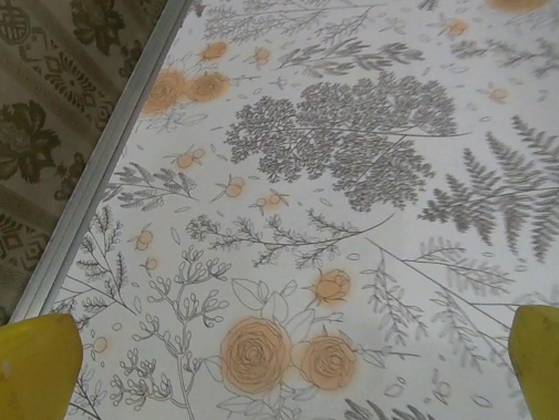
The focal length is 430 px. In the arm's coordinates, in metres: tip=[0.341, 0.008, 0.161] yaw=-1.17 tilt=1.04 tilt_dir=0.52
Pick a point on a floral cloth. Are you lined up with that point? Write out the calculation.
Floral cloth: pixel (379, 155)
Where the gripper would land if lowered straight down: (356, 396)
Gap right in the image ≈ 0.028 m
Gap up in the image ≈ 0.136 m
Image right, in the arm's axes = (cos(yaw), sin(yaw)) = (cos(-1.17), sin(-1.17)) = (0.390, -0.921)
Image up, in the arm's axes = (-sin(yaw), cos(yaw)) = (0.921, 0.390)
Move = gap right × image right + gap up × image up = 0.028 × (0.390, -0.921) + 0.136 × (0.921, 0.390) = (0.136, 0.027) m
New position = tip + move = (0.341, 0.008) + (0.136, 0.027) = (0.477, 0.035) m
Length of the move = √(0.136² + 0.027²) = 0.139 m
Lined up (within 0.02 m)? 0.139 ≥ 0.02, so no
